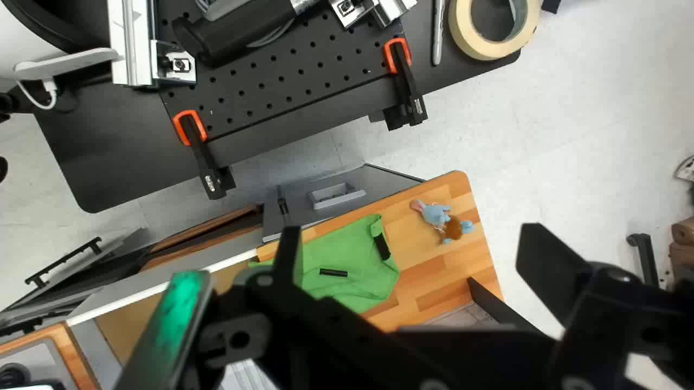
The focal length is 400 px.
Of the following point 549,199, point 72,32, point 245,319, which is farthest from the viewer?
point 549,199

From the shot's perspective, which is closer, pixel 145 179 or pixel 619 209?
pixel 145 179

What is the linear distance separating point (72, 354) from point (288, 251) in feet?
2.375

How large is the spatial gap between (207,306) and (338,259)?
589 mm

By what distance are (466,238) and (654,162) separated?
3.771ft

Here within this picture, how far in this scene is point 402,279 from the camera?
708 millimetres

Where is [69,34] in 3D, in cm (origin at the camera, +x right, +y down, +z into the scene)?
(-29.0, -16.9, 41.8)

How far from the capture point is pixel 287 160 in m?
1.226

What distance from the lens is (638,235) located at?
1414 mm

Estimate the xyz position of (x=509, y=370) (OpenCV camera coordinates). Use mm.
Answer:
(34, 37, 84)

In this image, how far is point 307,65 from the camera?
0.509m

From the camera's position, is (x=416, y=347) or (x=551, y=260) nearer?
(x=416, y=347)

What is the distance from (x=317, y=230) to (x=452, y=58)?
352mm

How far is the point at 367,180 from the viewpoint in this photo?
0.965 metres

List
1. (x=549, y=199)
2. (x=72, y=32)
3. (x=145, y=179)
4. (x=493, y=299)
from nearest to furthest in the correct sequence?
(x=72, y=32) → (x=145, y=179) → (x=493, y=299) → (x=549, y=199)

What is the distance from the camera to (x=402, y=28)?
20.23 inches

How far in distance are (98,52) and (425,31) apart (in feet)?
1.268

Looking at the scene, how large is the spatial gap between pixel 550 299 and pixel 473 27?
45.6 centimetres

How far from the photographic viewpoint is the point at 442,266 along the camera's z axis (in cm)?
71.7

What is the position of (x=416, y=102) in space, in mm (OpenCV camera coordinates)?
(92, -124, 527)

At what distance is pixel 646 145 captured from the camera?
4.617 feet

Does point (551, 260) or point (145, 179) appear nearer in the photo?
point (551, 260)

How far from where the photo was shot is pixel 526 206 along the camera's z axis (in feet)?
4.490
